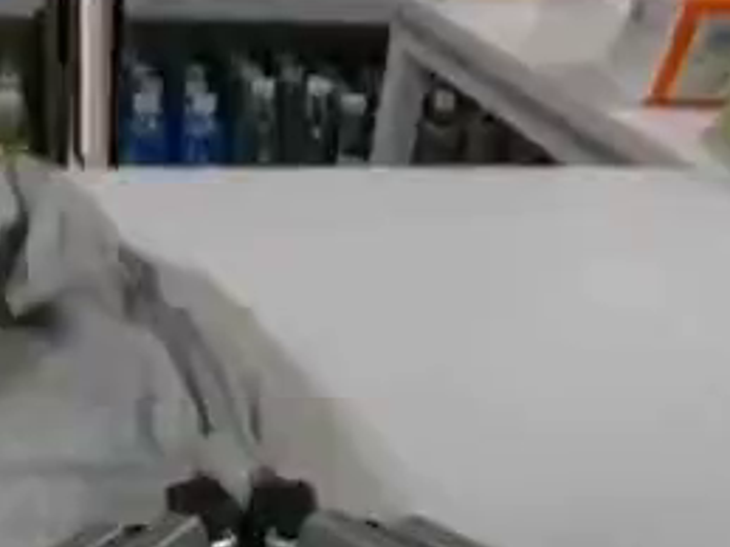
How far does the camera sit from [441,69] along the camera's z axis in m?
1.026

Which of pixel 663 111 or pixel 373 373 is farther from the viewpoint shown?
pixel 663 111

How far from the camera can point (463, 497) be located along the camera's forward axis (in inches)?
11.93

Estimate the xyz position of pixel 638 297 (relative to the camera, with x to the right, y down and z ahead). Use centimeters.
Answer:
(12.3, 1.2, 45.2)

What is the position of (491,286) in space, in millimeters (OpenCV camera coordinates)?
(55, 6, 435)

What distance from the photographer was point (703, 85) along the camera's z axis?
76.1cm

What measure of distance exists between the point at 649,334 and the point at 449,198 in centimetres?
13.9

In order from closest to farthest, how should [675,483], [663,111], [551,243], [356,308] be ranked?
1. [675,483]
2. [356,308]
3. [551,243]
4. [663,111]

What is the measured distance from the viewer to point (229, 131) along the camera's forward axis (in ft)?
4.225

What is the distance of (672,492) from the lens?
327 mm

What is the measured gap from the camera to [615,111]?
74.0 cm

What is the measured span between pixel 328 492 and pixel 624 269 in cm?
24.0

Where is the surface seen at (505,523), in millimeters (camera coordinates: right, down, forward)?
(42, 77, 296)

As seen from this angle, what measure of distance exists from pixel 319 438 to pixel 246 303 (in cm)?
8.6

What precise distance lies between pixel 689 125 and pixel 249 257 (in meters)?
0.435

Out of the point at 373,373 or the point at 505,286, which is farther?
the point at 505,286

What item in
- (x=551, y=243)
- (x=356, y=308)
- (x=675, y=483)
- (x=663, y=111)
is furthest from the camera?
(x=663, y=111)

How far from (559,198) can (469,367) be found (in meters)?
0.200

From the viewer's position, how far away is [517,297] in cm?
43.1

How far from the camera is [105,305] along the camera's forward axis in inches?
12.62

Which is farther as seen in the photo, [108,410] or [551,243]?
[551,243]

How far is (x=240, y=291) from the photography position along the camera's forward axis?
1.289 feet

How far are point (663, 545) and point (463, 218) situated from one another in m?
0.231
